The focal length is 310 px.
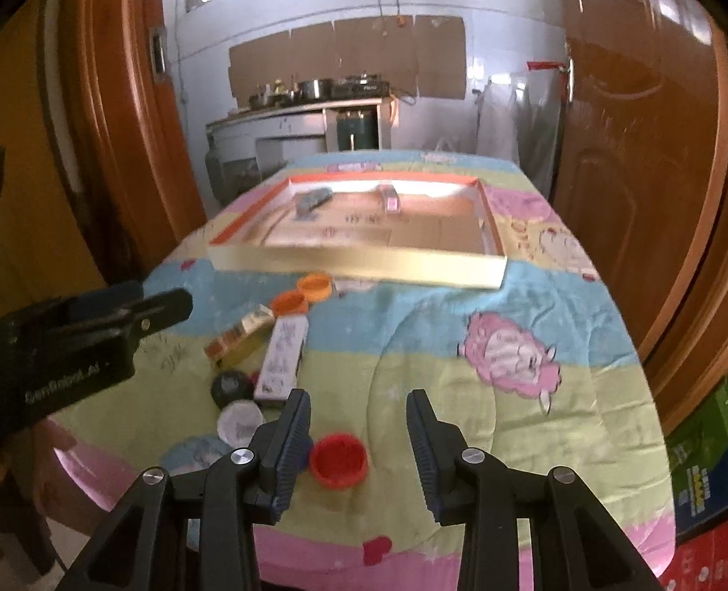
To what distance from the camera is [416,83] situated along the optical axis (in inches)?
68.76

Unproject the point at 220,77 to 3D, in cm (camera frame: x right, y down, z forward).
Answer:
(-117.6, -185.3, 189.1)

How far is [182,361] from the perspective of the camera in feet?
0.71

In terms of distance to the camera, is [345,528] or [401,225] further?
[401,225]

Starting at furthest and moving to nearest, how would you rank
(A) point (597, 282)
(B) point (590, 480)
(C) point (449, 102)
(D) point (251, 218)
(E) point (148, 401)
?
(C) point (449, 102) > (D) point (251, 218) > (A) point (597, 282) > (E) point (148, 401) > (B) point (590, 480)

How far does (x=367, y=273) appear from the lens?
0.28m

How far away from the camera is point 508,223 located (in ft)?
1.19

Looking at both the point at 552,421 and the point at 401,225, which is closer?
the point at 552,421

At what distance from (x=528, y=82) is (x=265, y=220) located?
2.13 metres

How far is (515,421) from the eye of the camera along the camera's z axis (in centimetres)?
16.0

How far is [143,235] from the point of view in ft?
1.09

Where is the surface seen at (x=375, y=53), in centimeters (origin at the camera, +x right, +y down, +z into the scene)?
(8.7, -169.1, 165.4)

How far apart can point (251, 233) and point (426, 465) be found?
1.165 ft

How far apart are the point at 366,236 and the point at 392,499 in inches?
10.39

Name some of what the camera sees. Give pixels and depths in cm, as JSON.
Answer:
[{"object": "shallow cardboard tray", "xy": [357, 266], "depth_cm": 27.4}, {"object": "white cap", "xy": [240, 423], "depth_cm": 17.0}, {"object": "cartoon-print cloth", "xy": [506, 355], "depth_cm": 20.0}, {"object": "white box", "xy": [284, 358], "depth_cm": 20.1}, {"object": "black cap", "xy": [230, 388], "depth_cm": 18.2}, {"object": "red cap", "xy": [339, 460], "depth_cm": 14.7}]

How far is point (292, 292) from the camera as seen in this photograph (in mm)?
258

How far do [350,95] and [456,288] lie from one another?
65.50 inches

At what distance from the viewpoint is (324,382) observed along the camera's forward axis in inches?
7.70
